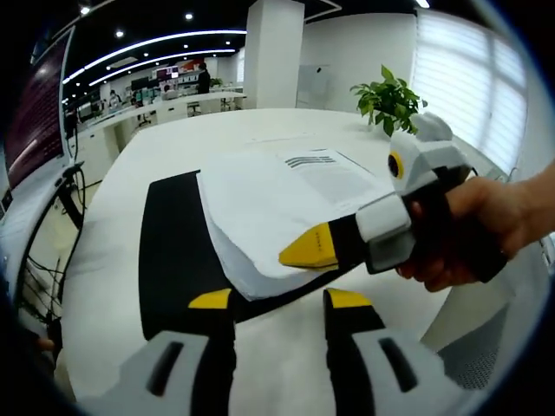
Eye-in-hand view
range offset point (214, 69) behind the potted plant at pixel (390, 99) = 4545mm
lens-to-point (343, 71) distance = 2277mm
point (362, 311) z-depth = 77mm
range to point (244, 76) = 2510mm
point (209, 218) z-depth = 251mm
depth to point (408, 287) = 177mm
